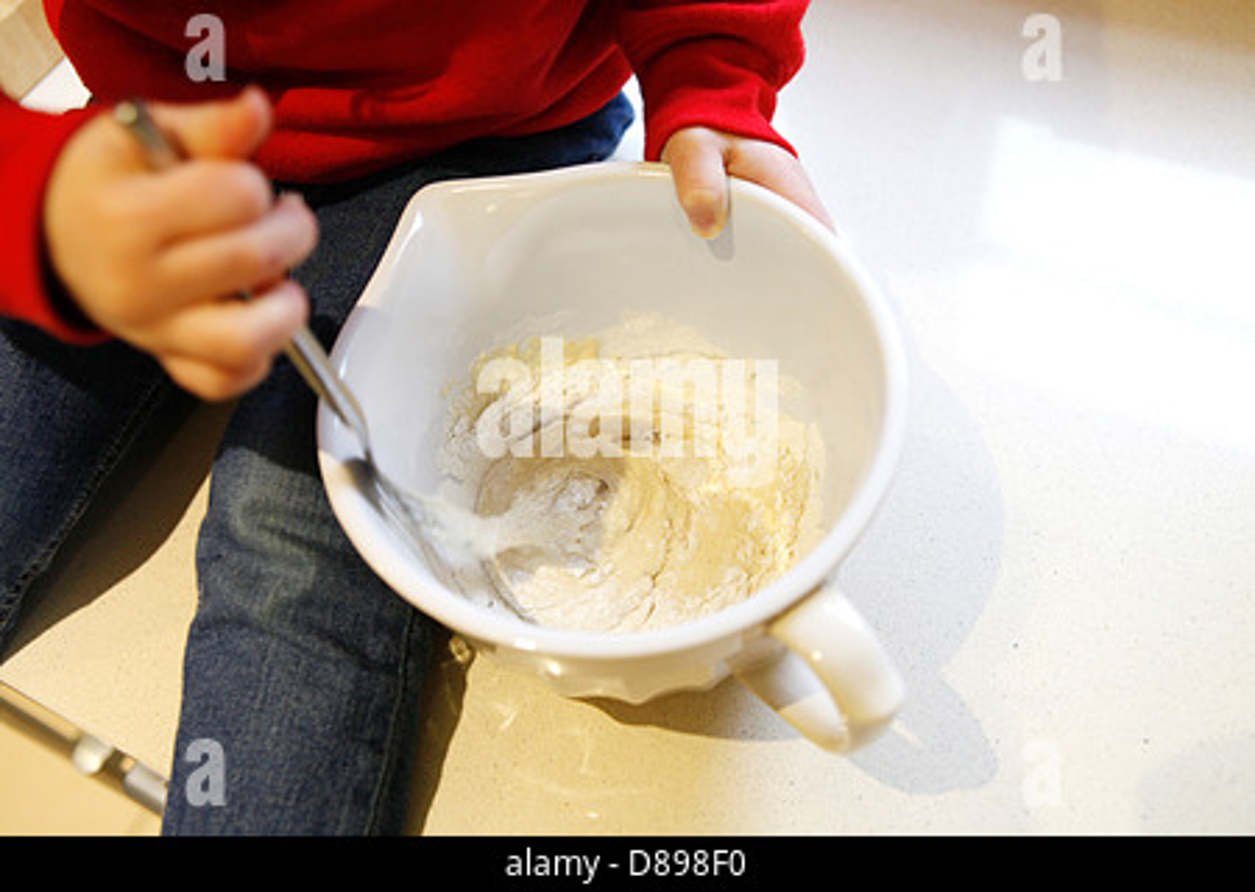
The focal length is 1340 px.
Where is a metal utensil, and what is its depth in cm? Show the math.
Position in the image: (333, 391)
Edges: (126, 101), (522, 614)
Apparent span = √((522 - 126)² + (614 - 101)²) = 648 px
Actual span ≈ 19.9 cm
Depth = focal length × actual span / apparent span = 1340 × 19.9 / 648 = 41.2 cm
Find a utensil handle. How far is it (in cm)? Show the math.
Position in the image: (302, 338)
Edges: (124, 101), (366, 441)
Apparent span = √((366 - 124)² + (441 - 101)²) = 417 px
Actual span ≈ 11.5 cm
Depth = focal length × actual span / apparent span = 1340 × 11.5 / 417 = 37.0 cm
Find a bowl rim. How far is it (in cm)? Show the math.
Position in the image: (614, 642)
Edges: (336, 508), (904, 391)
Apparent span = √((904 - 336)² + (508 - 391)²) = 580 px
Actual span ≈ 16.3 cm
Depth = focal length × actual span / apparent span = 1340 × 16.3 / 580 = 37.7 cm
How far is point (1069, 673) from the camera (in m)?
0.48
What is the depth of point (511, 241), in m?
0.46
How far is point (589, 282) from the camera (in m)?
0.48
